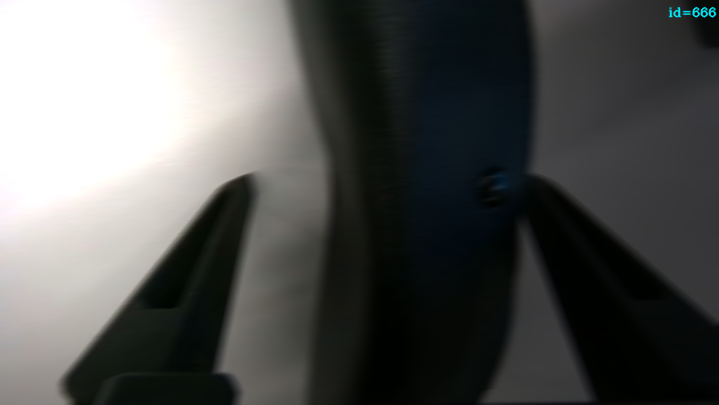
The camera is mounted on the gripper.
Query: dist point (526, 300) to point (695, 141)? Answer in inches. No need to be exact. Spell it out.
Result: three inches
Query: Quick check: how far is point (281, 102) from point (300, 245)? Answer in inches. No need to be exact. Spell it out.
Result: two inches
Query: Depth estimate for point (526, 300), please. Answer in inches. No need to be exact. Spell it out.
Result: six inches
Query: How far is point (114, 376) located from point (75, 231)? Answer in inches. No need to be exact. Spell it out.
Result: four inches
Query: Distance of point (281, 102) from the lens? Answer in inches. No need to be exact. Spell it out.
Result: five inches
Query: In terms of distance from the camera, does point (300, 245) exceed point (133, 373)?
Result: yes
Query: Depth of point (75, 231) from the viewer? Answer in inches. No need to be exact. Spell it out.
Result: five inches
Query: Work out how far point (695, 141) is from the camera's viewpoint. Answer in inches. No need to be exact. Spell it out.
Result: five inches
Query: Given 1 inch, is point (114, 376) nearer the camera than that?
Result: no
